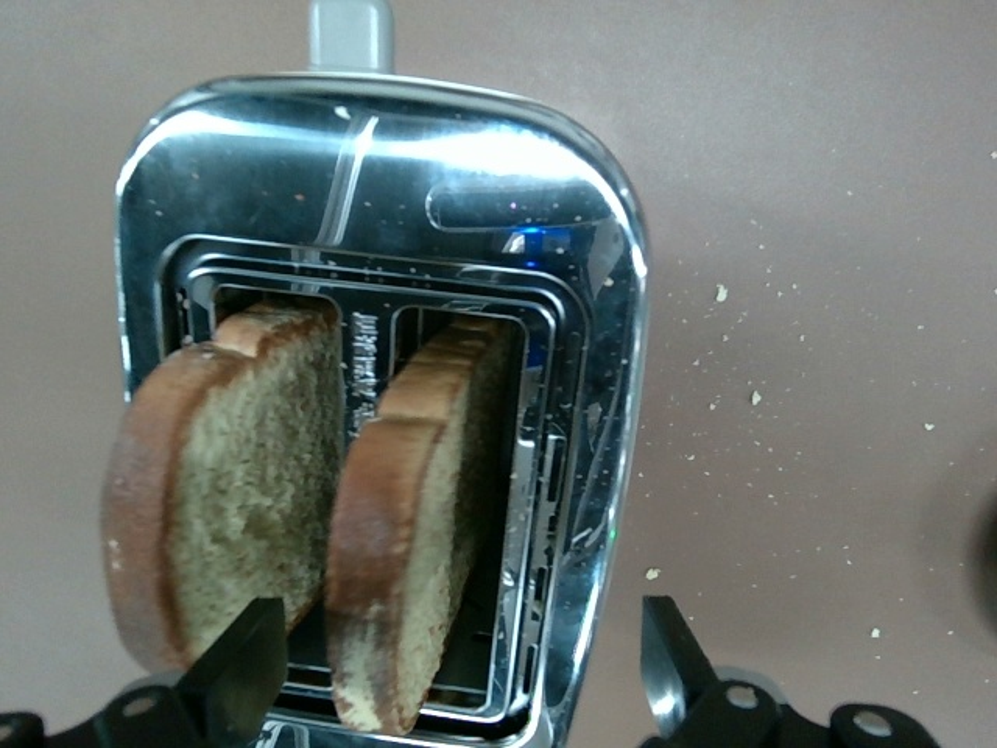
Filling the blank in 'the bread slice at (223, 474) is to the ___ of the toaster at (413, 203)', which word makes it true, right or left?
1) left
2) right
1
Would denying that the toaster at (413, 203) is to the right of the bread slice at (223, 474) be a mistake?
1) no
2) yes
2
With y measured downward from the top of the image, whose center has the higher y number, the toaster at (413, 203) or the bread slice at (223, 474)?
1) the toaster
2) the bread slice
2
